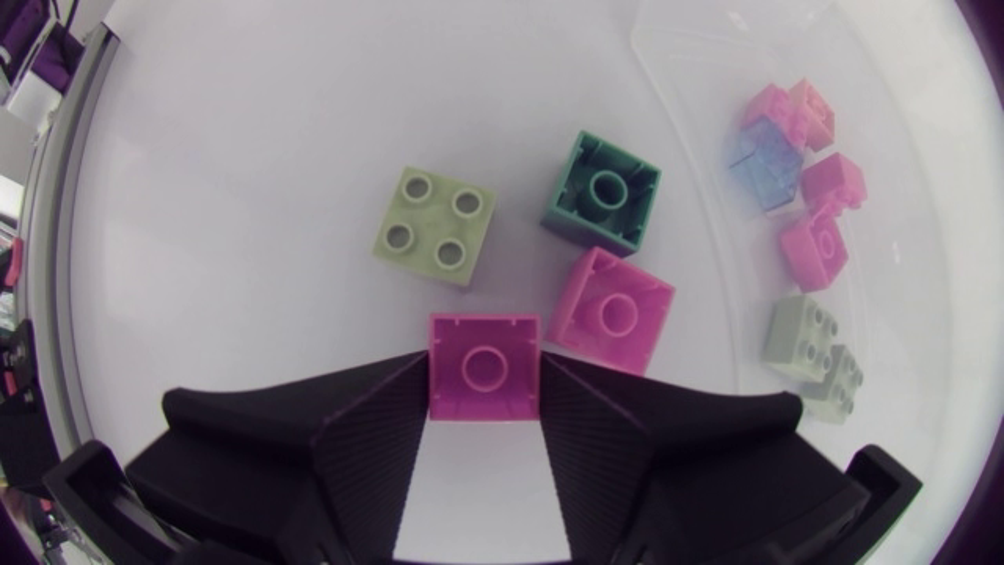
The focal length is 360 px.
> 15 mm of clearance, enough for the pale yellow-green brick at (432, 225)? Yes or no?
no
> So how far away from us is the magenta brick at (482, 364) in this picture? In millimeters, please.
about 92 mm
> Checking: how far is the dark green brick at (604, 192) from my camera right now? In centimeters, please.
about 11.5 cm
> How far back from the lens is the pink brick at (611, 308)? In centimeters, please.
about 10.6 cm
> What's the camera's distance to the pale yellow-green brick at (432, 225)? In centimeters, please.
about 10.7 cm
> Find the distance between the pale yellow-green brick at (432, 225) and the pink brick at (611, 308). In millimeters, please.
about 61 mm
